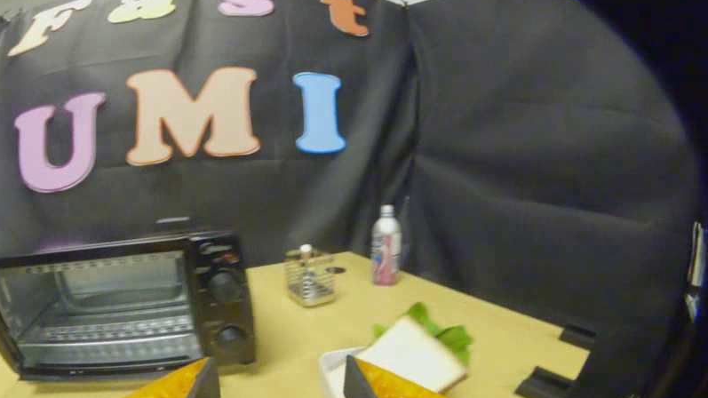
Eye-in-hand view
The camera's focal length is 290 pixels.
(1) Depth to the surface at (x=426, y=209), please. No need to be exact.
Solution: In camera coordinates, the surface at (x=426, y=209) has a depth of 107 cm.
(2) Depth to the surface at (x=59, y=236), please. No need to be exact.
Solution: In camera coordinates, the surface at (x=59, y=236) has a depth of 47 cm.
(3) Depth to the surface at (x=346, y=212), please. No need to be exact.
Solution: In camera coordinates, the surface at (x=346, y=212) has a depth of 93 cm.
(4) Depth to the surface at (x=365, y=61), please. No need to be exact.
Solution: In camera coordinates, the surface at (x=365, y=61) has a depth of 99 cm.
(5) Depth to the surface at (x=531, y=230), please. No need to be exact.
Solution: In camera coordinates, the surface at (x=531, y=230) has a depth of 75 cm.
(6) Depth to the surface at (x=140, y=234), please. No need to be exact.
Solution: In camera coordinates, the surface at (x=140, y=234) has a depth of 60 cm.
